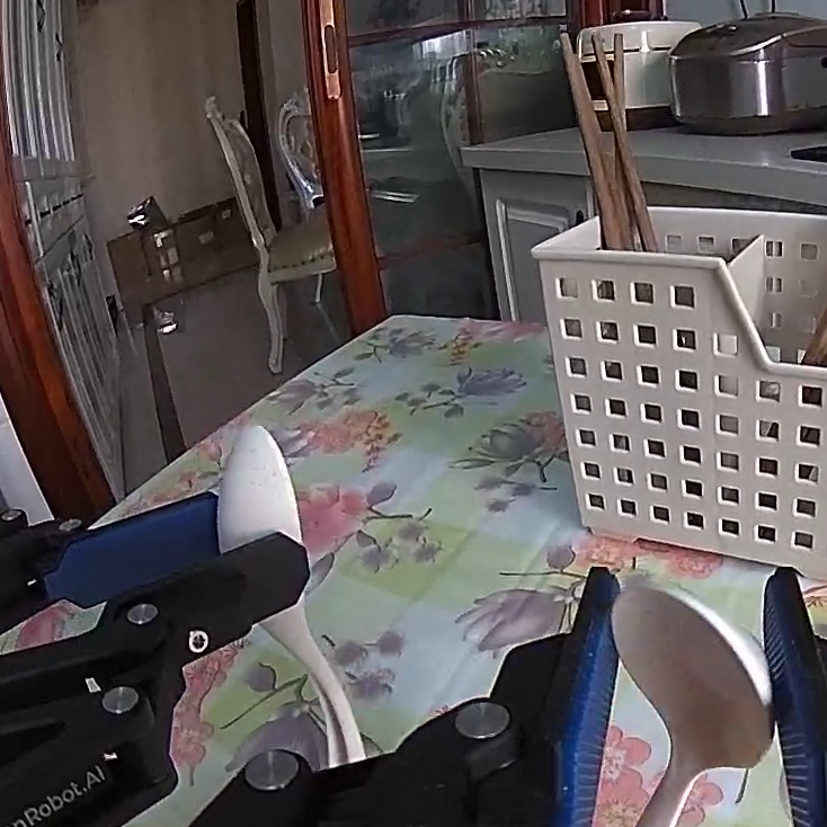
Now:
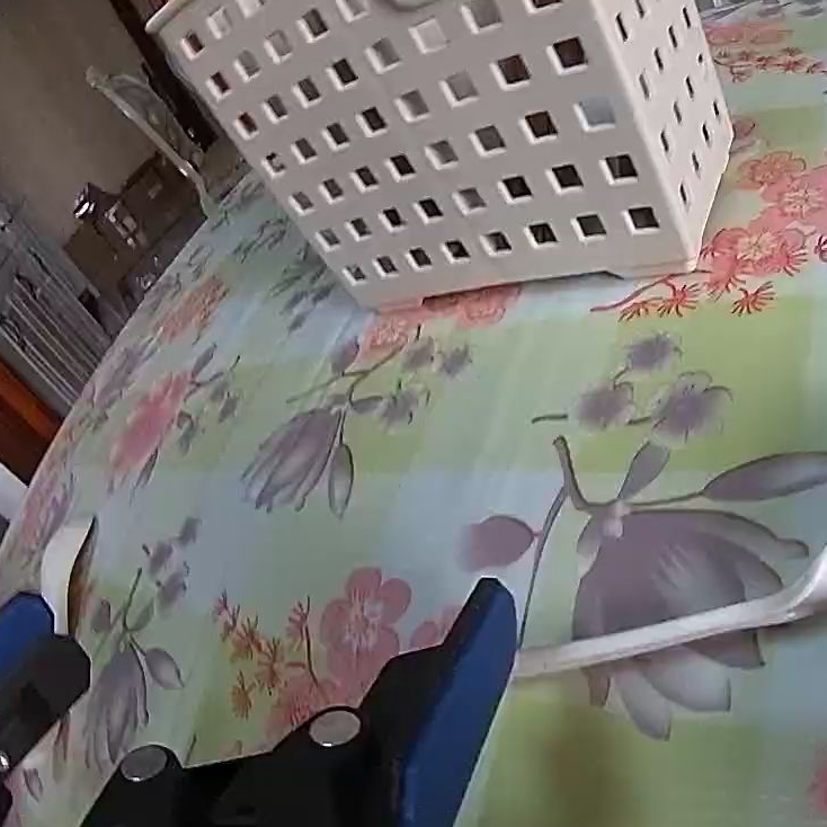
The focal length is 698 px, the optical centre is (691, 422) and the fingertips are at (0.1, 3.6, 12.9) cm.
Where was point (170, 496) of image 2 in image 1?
[360, 604]
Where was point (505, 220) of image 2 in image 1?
[745, 516]
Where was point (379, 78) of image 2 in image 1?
[713, 397]
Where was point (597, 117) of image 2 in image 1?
out of view
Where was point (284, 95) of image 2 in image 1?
[626, 367]
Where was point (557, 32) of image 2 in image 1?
out of view
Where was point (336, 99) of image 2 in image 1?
[668, 392]
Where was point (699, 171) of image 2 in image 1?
out of view
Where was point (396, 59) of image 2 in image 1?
[734, 392]
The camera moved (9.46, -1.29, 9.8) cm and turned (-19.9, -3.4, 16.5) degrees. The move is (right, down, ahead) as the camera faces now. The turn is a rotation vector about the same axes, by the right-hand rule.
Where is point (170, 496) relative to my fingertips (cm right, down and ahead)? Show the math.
Same point in image 1: (360, 604)
Lens distortion: too large to triangulate
Depth by eye ≈ 23.4 cm
Right of the camera ≈ -22.2 cm
Down from the camera ≈ 3.1 cm
Offset = (right, down, depth) - fingertips = (-22.2, 3.1, 23.4) - (0.1, 3.6, 12.9) = (-22.3, -0.5, 10.5) cm
Between the fingers? no
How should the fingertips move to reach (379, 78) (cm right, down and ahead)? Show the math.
Same point in image 1: (713, 397)
Lens distortion: too large to triangulate
Depth by eye ≈ 16.2 cm
Right of the camera ≈ -8.7 cm
Down from the camera ≈ -9.6 cm
Offset = (right, down, depth) - fingertips = (-8.7, -9.6, 16.2) - (0.1, 3.6, 12.9) = (-8.8, -13.2, 3.3) cm
Between the fingers? no
